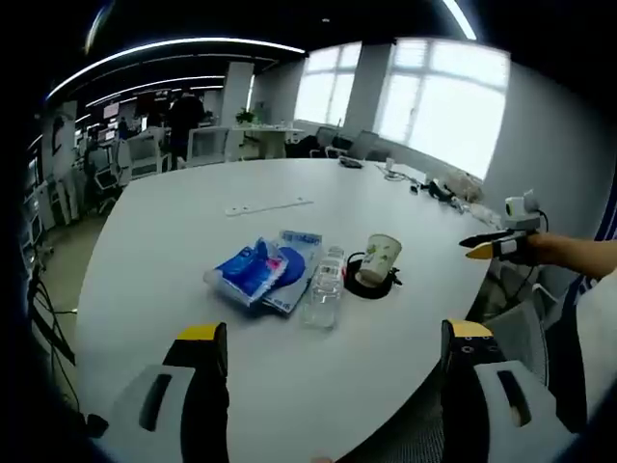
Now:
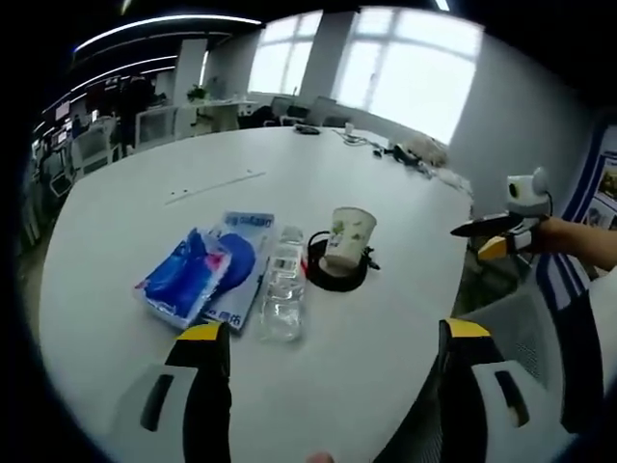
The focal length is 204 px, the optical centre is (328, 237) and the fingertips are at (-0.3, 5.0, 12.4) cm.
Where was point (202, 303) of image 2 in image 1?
[265, 289]
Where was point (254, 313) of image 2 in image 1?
[302, 304]
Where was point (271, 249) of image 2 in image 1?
[318, 261]
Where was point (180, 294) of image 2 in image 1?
[247, 282]
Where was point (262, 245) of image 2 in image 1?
[311, 258]
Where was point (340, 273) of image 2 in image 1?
[370, 284]
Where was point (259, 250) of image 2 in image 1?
[309, 261]
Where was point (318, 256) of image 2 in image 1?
[355, 271]
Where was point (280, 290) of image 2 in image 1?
[326, 286]
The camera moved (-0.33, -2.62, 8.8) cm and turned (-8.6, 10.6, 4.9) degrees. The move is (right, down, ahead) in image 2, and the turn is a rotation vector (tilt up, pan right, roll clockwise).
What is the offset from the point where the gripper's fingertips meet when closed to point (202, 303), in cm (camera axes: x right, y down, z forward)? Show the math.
Same point in image 1: (265, 289)
Lens distortion: too large to triangulate
Estimated depth: about 18.9 cm
Right of the camera: about -14.1 cm
Down from the camera: about 7.4 cm
From the fingertips = (right, down, depth) - fingertips = (-14.1, 7.4, 18.9) - (-0.3, 5.0, 12.4) = (-13.8, 2.4, 6.5) cm
Between the fingers? no
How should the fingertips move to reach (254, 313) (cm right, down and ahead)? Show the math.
Same point in image 1: (302, 304)
Lens distortion: too large to triangulate
Estimated depth: about 23.5 cm
Right of the camera: about -9.3 cm
Down from the camera: about 9.7 cm
From the fingertips = (right, down, depth) - fingertips = (-9.3, 9.7, 23.5) - (-0.3, 5.0, 12.4) = (-9.0, 4.7, 11.1) cm
Between the fingers? no
